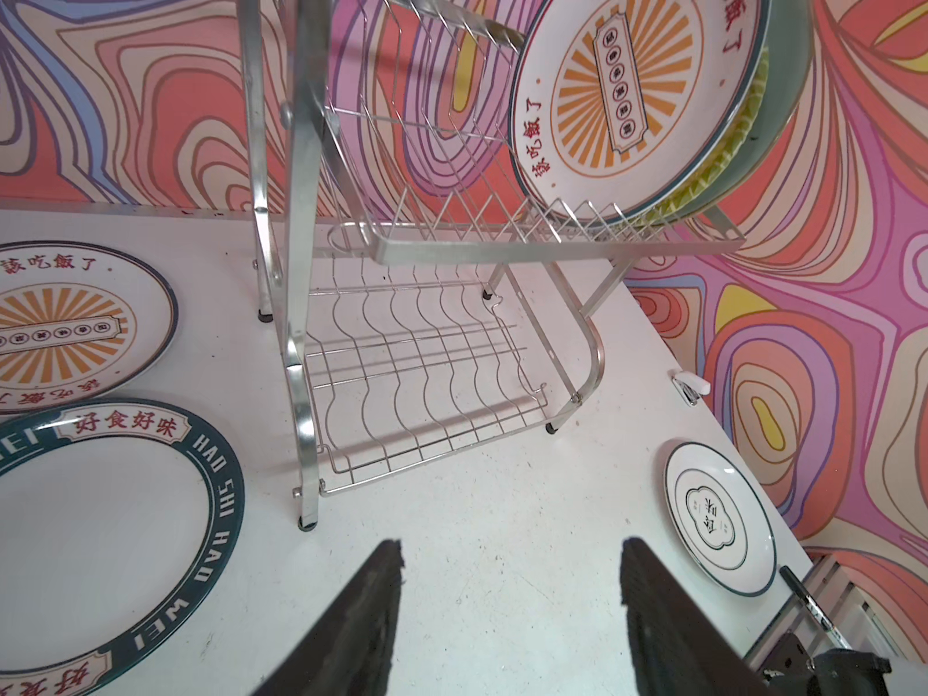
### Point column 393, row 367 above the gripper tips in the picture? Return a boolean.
True

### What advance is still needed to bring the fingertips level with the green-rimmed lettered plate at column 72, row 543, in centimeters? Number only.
14.0

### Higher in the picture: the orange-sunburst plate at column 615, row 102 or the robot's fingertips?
The orange-sunburst plate at column 615, row 102

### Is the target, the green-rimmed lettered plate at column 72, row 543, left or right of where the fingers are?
left

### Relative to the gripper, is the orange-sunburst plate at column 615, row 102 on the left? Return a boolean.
False

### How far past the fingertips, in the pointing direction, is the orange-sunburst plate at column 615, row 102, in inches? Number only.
10.9

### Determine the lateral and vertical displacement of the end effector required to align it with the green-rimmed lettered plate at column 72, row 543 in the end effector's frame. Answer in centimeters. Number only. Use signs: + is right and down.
-32.6, 16.8

